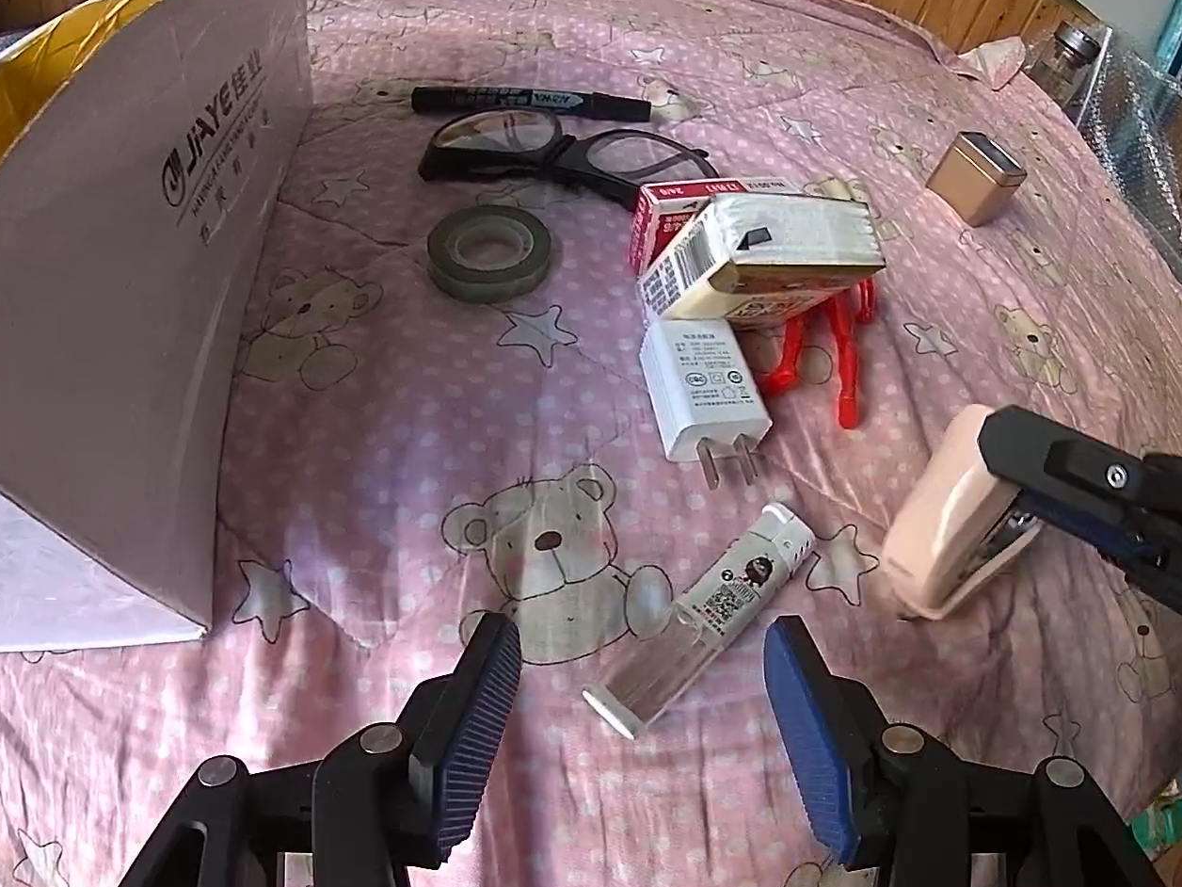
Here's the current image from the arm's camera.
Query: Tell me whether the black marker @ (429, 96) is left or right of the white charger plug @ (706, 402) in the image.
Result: left
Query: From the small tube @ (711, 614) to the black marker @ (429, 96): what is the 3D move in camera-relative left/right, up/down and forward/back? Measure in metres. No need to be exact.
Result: left by 0.13, up by 0.24 and forward by 0.10
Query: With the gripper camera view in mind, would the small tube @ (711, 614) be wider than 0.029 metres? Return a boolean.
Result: False
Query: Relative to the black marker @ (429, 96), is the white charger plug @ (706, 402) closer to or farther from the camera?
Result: closer
